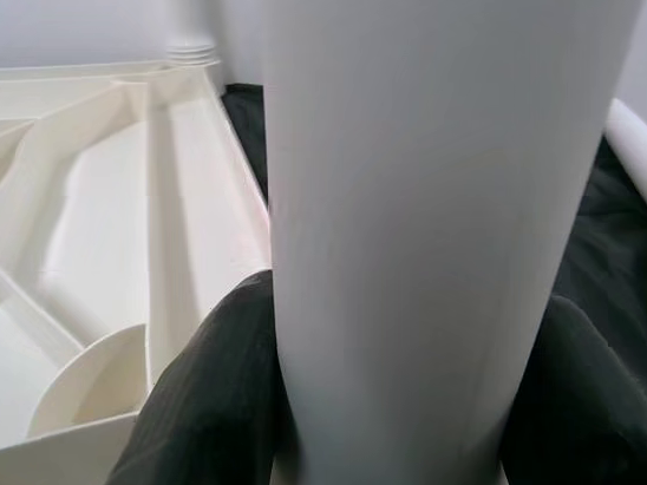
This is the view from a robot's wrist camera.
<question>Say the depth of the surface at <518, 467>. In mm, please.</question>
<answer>About 63 mm from the camera.</answer>
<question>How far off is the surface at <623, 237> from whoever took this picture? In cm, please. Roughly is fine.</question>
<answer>Its depth is about 32 cm.</answer>
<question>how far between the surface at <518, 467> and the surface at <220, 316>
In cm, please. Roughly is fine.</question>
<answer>Best guess: 5 cm.</answer>
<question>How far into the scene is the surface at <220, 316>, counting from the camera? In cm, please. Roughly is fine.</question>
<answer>It's about 7 cm away.</answer>
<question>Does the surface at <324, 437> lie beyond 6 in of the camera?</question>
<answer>no</answer>
